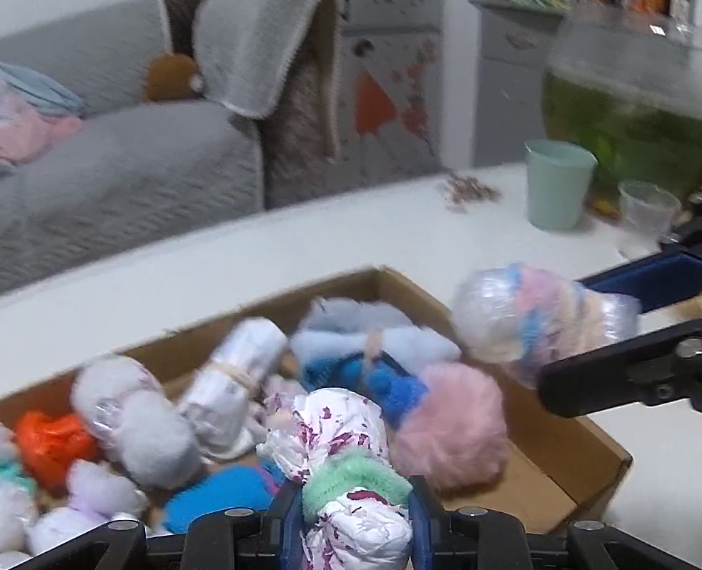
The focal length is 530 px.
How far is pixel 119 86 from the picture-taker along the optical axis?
1.416 metres

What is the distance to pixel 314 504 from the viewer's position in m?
0.116

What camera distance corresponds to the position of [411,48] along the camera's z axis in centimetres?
154.9

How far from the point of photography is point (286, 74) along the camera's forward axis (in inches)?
45.16

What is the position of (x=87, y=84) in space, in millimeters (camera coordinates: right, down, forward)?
(-768, -617, 1364)

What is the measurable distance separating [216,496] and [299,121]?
3.816ft

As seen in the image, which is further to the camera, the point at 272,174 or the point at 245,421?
the point at 272,174

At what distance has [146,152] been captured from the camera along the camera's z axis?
1.085 meters

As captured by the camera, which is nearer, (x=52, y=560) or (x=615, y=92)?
(x=52, y=560)

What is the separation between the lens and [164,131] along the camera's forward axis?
3.789ft

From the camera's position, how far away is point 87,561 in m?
0.077

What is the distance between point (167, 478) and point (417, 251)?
1.049 ft

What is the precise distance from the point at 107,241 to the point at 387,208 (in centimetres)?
74.3

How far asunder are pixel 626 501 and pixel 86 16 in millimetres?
1690

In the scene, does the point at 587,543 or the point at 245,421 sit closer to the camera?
the point at 587,543

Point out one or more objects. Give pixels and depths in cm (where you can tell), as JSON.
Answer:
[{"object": "pink pompom", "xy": [453, 424], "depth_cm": 24.5}, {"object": "cardboard box", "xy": [589, 446], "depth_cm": 23.5}, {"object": "white worktop", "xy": [74, 310], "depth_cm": 42.1}, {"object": "green band", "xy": [354, 480]}, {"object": "fishbowl", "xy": [655, 96], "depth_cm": 46.3}, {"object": "grey sofa", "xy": [39, 188], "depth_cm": 98.2}]

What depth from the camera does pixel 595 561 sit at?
72 mm

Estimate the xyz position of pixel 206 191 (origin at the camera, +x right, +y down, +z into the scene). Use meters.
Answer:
(-0.322, -0.214, 1.157)
